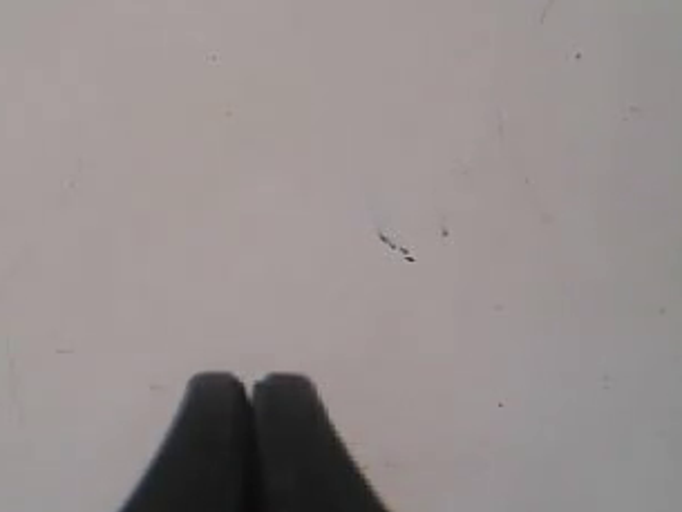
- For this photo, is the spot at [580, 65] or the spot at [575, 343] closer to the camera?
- That's the spot at [575, 343].
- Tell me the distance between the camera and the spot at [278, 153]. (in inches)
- Maybe 13.0 inches.
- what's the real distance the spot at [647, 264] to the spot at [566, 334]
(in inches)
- roughly 1.5 inches
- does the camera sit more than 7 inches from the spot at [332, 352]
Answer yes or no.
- yes
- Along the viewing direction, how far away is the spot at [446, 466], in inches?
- About 10.2 inches from the camera.
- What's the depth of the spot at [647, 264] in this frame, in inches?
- I'd estimate 12.4 inches.
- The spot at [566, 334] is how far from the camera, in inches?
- Depth: 11.6 inches.
